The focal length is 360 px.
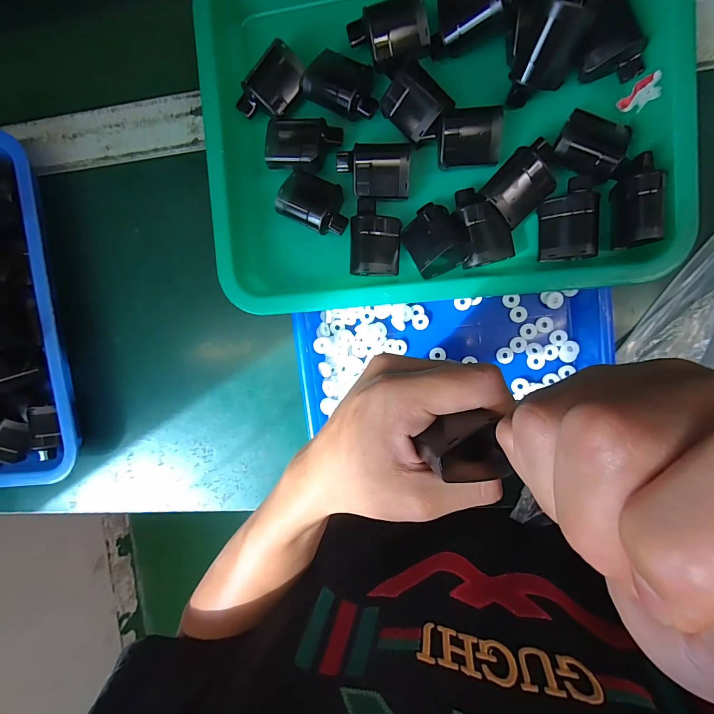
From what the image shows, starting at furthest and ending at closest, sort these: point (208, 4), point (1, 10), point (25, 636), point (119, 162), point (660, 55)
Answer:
1. point (25, 636)
2. point (1, 10)
3. point (119, 162)
4. point (208, 4)
5. point (660, 55)

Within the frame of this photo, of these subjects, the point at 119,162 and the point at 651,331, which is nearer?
the point at 651,331

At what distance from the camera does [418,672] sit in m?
0.189

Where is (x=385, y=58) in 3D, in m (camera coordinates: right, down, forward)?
(0.021, -0.218, 0.261)

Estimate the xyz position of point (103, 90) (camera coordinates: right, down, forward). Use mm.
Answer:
(-744, -782, 1050)

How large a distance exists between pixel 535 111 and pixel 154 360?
393 millimetres

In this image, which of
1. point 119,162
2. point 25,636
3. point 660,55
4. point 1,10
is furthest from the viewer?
point 25,636

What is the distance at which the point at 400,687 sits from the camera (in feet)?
0.596

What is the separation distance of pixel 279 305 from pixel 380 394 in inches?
6.57

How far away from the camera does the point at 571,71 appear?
25.2 cm

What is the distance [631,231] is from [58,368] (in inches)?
18.95

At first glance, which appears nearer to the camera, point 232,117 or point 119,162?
point 232,117

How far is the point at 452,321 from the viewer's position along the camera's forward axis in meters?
0.307

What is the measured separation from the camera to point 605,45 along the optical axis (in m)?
0.241

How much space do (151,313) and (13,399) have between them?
159 millimetres

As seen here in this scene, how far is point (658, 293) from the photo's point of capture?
11.52 inches

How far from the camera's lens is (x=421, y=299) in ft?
1.010

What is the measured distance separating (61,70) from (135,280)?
1077 mm

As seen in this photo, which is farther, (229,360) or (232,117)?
(229,360)

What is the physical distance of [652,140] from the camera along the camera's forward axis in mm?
241

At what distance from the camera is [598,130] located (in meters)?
0.244

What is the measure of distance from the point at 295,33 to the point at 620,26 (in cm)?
23.1

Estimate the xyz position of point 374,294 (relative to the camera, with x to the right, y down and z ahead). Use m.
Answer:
(0.015, -0.053, 0.307)
